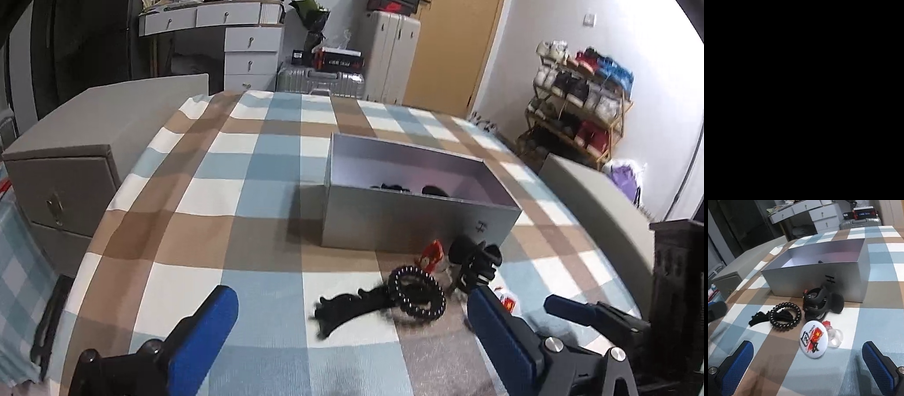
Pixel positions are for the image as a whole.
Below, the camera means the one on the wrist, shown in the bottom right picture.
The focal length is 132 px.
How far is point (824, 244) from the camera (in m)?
0.238
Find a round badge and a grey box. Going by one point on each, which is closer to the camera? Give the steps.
Round badge: at (814, 338), depth ≈ 14.0 cm
Grey box: at (820, 277), depth ≈ 17.9 cm
Depths: 14.0 < 17.9
Closer: round badge
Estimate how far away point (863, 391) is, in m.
0.094
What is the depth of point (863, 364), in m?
0.115
